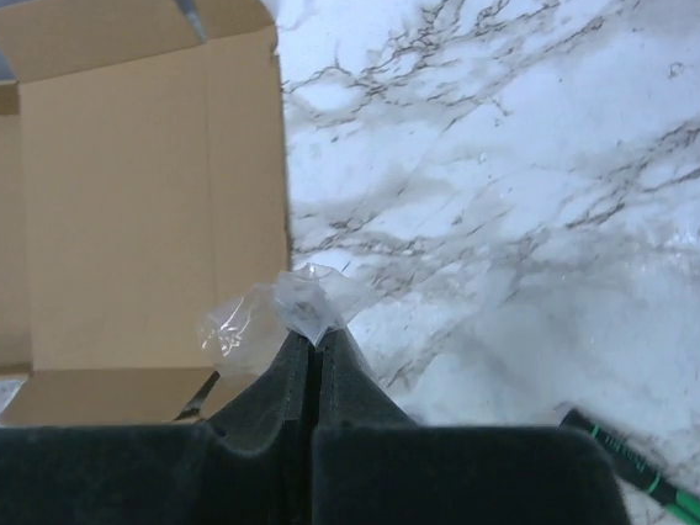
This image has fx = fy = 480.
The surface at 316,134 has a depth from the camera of 34.6 centimeters.
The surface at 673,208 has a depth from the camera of 24.9 centimeters.
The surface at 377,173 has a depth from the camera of 32.4 centimeters.
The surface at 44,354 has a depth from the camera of 39.7 centimeters.
